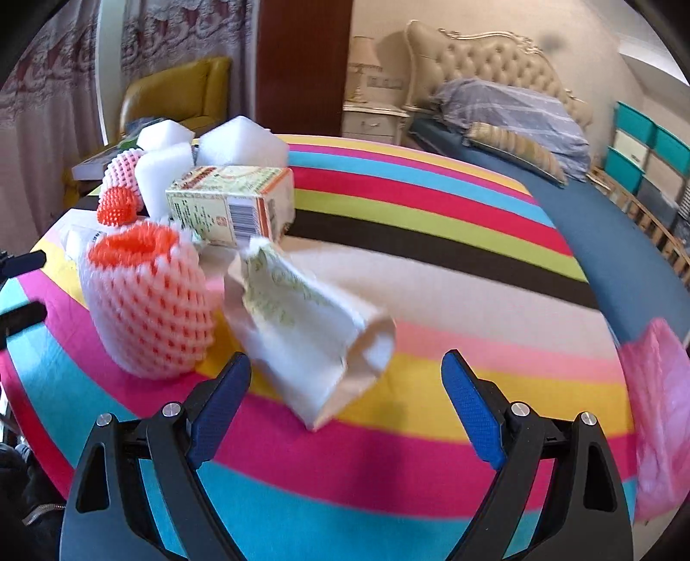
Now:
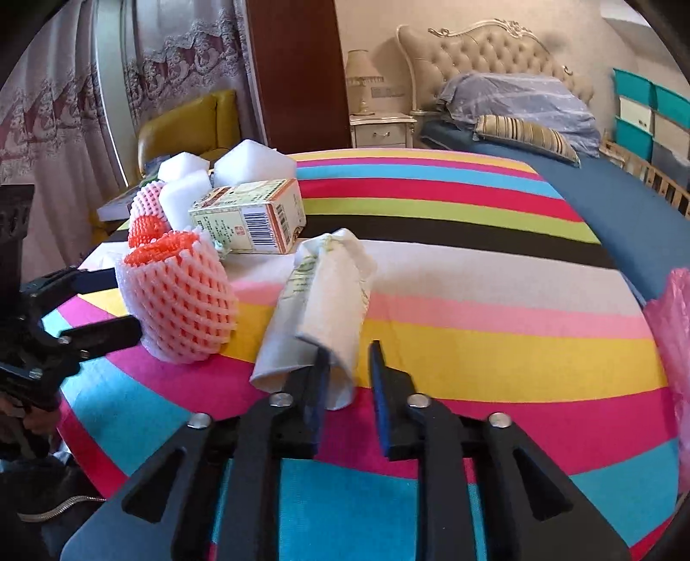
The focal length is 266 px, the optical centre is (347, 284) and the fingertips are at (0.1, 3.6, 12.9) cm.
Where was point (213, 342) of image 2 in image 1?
[188, 360]
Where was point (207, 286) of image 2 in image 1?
[185, 300]
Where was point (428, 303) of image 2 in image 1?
[418, 331]
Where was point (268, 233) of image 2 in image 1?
[254, 229]
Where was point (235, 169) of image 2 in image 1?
[223, 148]
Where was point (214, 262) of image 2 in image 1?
[193, 269]
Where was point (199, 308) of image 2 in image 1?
[174, 325]
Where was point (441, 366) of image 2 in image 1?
[426, 400]
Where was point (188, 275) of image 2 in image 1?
[164, 287]
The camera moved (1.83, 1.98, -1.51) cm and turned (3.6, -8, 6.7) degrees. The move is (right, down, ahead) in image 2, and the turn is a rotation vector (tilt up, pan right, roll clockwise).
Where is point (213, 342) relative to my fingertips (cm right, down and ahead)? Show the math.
In image 1: (188, 360)
Lens distortion: too large to triangulate
Estimated depth ≈ 14.6 cm
Right of the camera ≈ -8.3 cm
Down from the camera ≈ 3.6 cm
Offset = (right, down, depth) − fingertips = (-8.3, 3.6, 14.6) − (0.1, 3.6, 12.9) = (-8.4, 0.0, 1.7) cm
Between the fingers? no
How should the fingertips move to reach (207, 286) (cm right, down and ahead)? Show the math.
In image 1: (185, 300)
Lens distortion: too large to triangulate
Estimated depth ≈ 13.5 cm
Right of the camera ≈ -7.9 cm
Down from the camera ≈ 0.1 cm
Offset = (right, down, depth) − fingertips = (-7.9, 0.1, 13.5) − (0.1, 3.6, 12.9) = (-8.0, -3.5, 0.6) cm
Between the fingers? no
